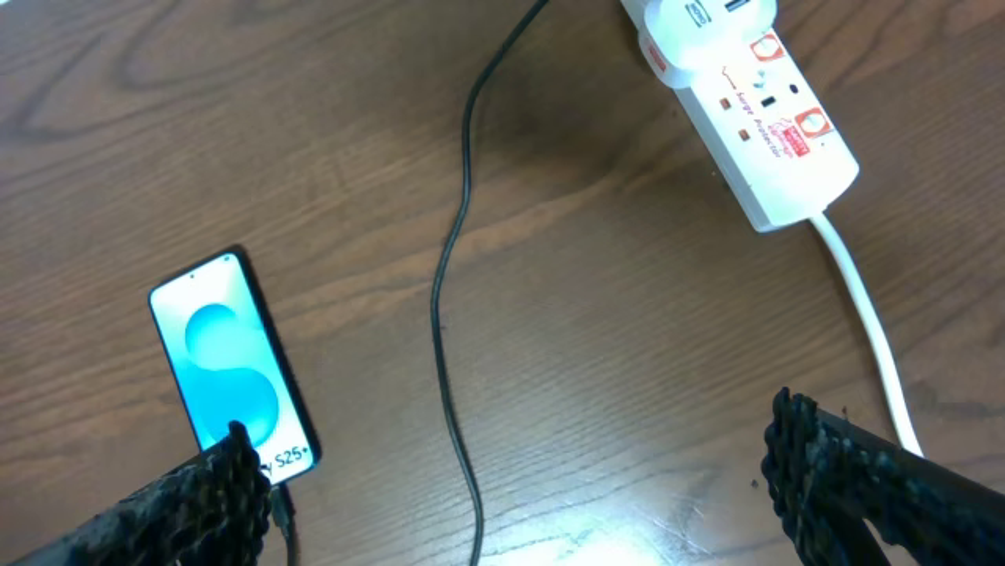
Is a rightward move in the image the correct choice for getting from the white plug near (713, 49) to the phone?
no
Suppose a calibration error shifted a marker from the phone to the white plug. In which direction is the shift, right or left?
right
